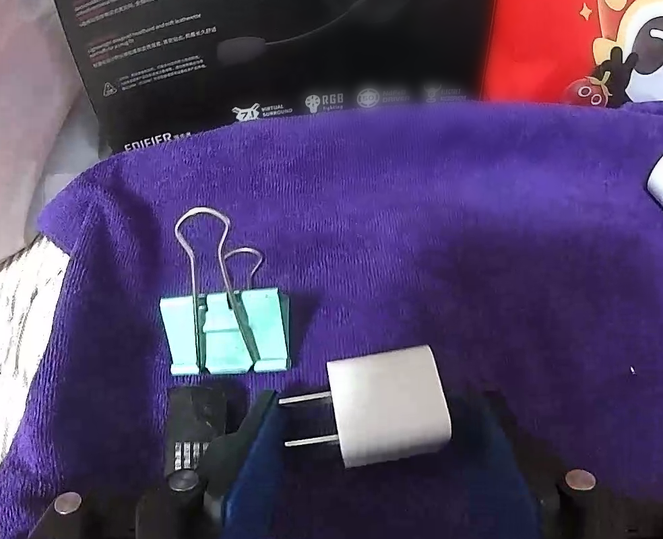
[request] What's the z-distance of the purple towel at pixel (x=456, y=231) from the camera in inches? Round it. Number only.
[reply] 6
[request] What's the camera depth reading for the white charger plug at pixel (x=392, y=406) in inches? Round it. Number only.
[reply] 4
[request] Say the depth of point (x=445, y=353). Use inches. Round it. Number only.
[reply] 5
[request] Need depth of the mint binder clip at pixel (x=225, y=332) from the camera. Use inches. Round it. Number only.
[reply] 5
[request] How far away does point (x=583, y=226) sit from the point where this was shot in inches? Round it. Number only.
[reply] 6
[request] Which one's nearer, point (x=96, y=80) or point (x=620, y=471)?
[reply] point (x=620, y=471)
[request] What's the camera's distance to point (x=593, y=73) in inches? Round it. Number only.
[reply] 7
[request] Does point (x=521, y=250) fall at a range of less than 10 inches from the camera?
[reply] Yes
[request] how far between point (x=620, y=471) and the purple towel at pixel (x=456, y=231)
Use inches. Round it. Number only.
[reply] 4
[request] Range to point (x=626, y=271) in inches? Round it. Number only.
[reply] 6
